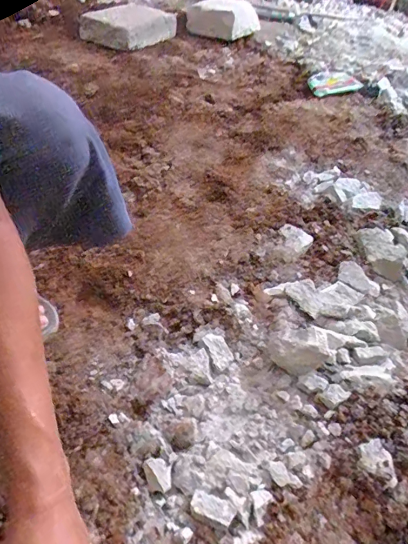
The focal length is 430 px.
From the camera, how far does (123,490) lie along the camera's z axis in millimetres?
503

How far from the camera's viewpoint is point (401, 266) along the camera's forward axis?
0.822 metres

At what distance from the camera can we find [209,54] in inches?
58.79

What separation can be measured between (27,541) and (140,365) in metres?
0.350

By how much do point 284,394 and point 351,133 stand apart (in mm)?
924

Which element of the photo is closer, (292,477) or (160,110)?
(292,477)

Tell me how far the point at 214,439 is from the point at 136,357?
16.4 cm

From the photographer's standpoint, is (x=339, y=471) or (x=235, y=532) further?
(x=339, y=471)

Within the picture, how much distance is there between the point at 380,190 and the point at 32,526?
1.011 meters

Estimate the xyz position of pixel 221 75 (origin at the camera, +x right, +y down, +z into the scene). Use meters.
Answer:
(0.056, -0.639, 1.386)

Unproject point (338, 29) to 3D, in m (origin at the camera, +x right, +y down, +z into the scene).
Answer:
(0.646, -1.165, 2.036)

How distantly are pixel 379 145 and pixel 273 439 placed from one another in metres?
0.947

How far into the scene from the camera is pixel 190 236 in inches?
33.72

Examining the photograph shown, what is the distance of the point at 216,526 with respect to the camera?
0.481 m

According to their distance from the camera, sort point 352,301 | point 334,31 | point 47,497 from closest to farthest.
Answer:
point 47,497
point 352,301
point 334,31

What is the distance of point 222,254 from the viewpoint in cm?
81.3

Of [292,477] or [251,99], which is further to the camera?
[251,99]

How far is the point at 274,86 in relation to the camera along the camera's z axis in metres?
1.444

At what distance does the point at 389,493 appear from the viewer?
1.711ft

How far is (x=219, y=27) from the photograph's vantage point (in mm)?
1530

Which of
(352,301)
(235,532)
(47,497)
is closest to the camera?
(47,497)

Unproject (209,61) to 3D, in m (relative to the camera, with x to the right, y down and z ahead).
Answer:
(0.021, -0.729, 1.471)

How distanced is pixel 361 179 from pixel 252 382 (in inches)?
25.50
